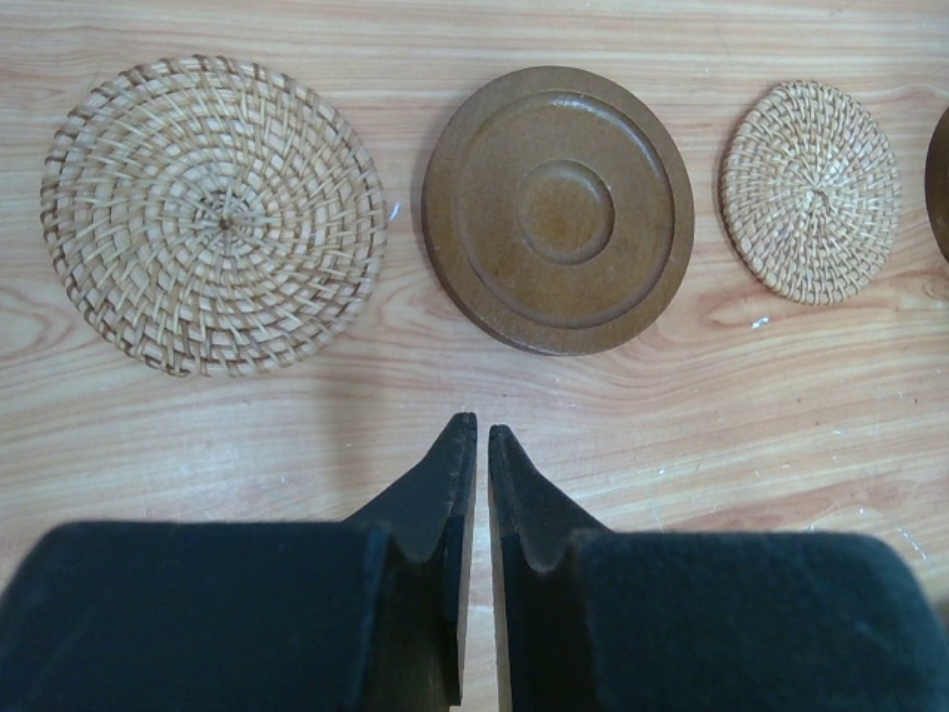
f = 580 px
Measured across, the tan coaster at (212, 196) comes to 0.107 metres.
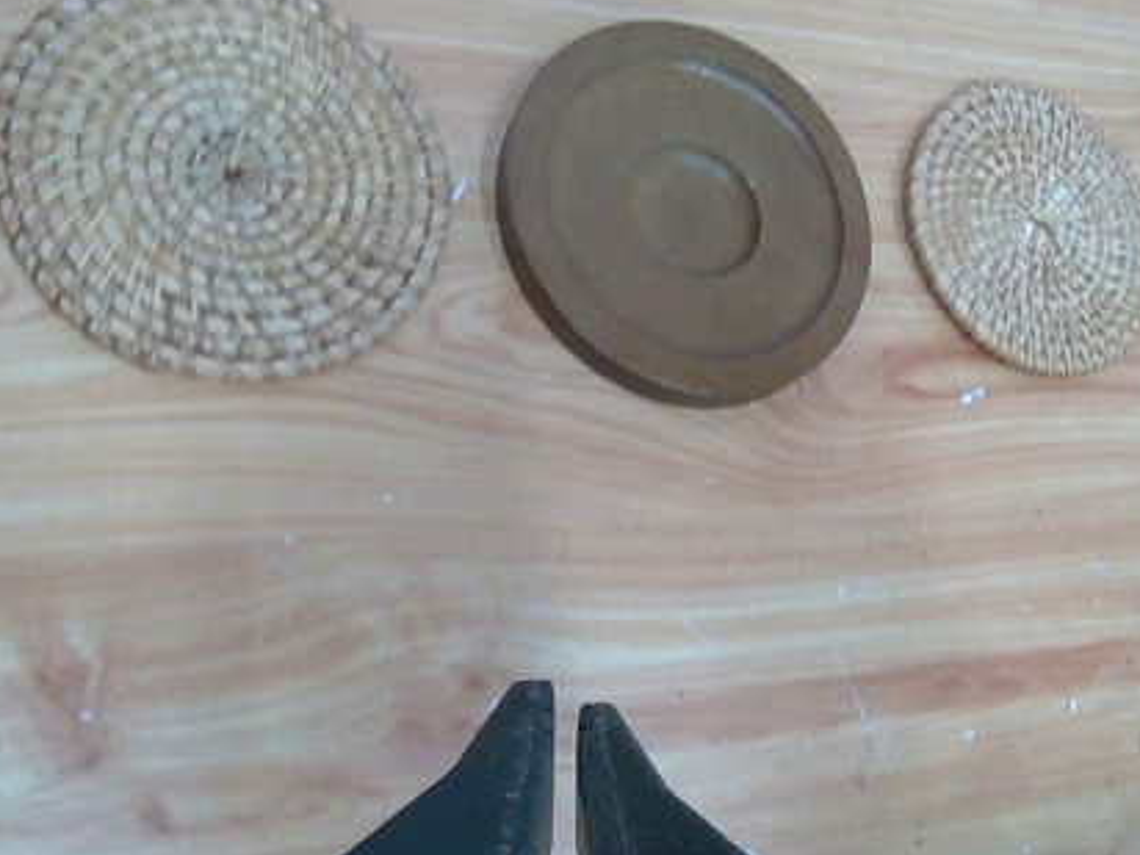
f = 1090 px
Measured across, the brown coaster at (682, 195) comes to 0.108 metres.
